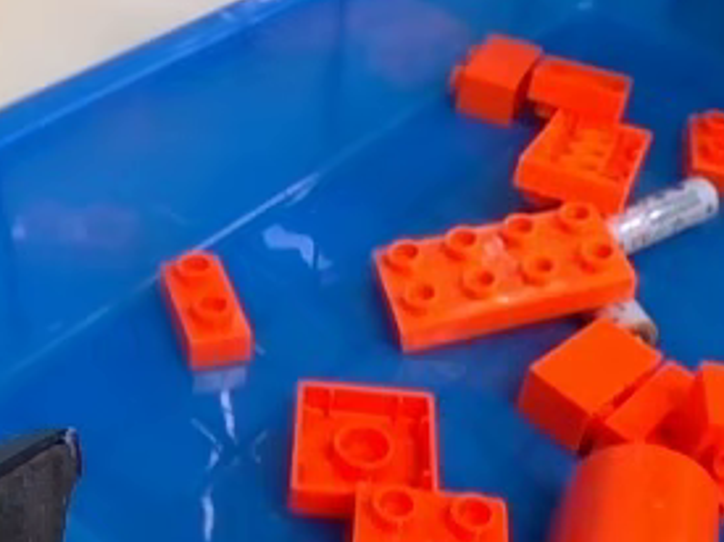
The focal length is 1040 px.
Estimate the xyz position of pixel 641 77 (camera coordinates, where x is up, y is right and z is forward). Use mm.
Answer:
(67, 97, 371)

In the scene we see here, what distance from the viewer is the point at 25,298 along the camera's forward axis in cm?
22.4

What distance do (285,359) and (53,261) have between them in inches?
2.24

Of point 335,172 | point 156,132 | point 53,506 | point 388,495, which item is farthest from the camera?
point 335,172

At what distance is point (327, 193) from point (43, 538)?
0.695 ft

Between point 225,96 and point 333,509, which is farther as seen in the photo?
point 225,96

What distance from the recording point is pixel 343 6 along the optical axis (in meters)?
0.281

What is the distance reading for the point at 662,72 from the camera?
0.376 m

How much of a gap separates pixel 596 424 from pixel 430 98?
0.481ft

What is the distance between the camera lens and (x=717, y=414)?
207 mm

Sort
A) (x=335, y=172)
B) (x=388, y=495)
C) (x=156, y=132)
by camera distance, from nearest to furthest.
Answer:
(x=388, y=495) < (x=156, y=132) < (x=335, y=172)

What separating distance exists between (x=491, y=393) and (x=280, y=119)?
9.2 cm

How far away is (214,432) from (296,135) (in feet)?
0.313

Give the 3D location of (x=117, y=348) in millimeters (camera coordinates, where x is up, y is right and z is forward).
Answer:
(-18, -57, 238)

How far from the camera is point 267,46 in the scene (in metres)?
0.260

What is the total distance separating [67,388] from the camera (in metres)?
0.228

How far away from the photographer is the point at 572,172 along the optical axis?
282 mm

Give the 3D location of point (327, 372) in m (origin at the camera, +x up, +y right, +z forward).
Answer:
(-0.024, -0.008, 0.241)

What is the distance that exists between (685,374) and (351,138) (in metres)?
0.123

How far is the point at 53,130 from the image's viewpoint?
21.1 centimetres

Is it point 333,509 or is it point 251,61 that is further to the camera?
point 251,61

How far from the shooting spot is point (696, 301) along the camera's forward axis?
281mm
